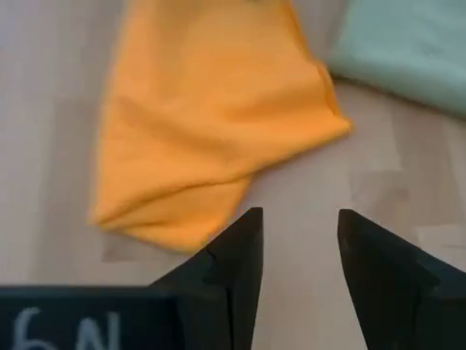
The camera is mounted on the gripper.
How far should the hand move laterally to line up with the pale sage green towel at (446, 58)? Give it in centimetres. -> Probably 15.6 centimetres to the right.
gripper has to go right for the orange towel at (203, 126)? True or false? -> false
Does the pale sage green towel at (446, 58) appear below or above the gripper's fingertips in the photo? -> The pale sage green towel at (446, 58) appears above the gripper's fingertips in the photo.
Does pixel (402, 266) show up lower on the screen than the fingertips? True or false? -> True.
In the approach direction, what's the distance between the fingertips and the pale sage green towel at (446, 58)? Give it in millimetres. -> Approx. 226 millimetres.
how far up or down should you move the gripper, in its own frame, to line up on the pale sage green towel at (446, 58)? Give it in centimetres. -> Shift 5.3 centimetres up.
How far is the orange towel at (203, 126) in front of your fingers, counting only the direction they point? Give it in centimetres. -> It's 14.8 centimetres.
